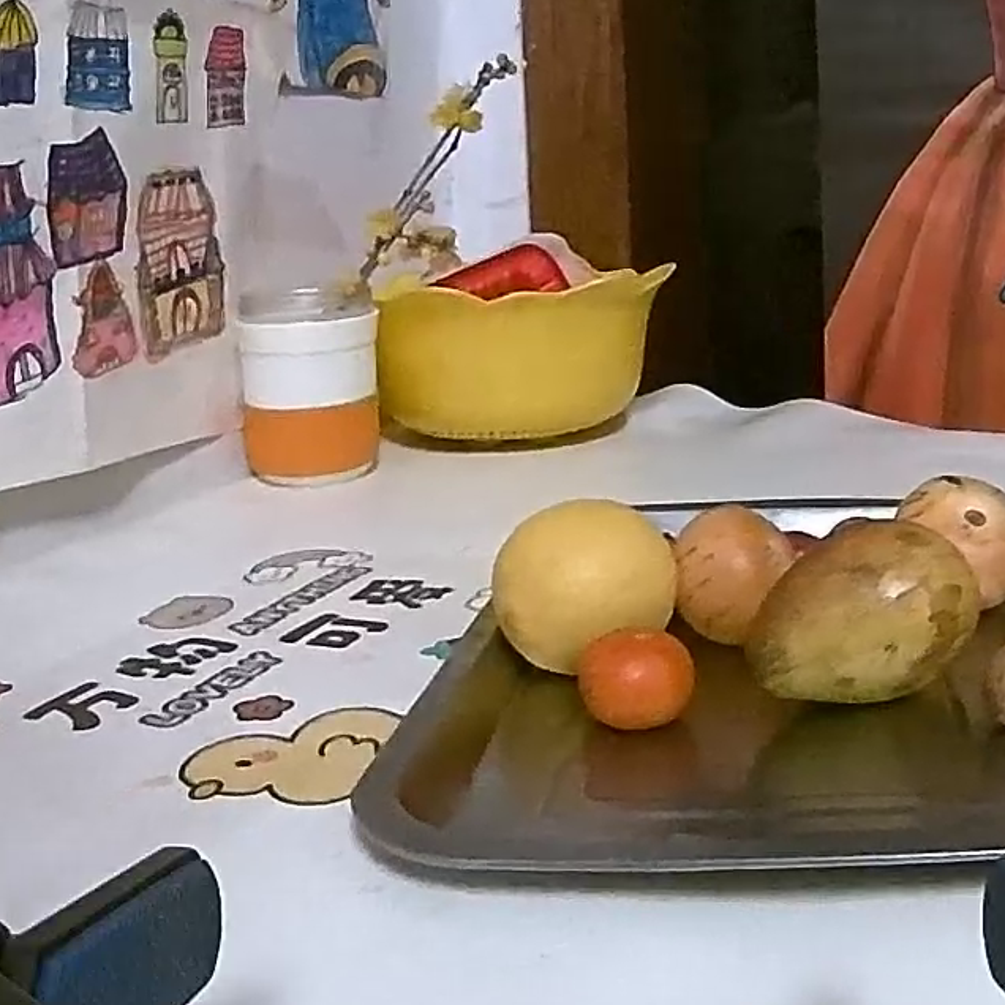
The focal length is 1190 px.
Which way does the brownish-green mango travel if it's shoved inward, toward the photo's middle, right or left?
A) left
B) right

A) left

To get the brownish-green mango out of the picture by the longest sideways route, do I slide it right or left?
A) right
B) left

B) left

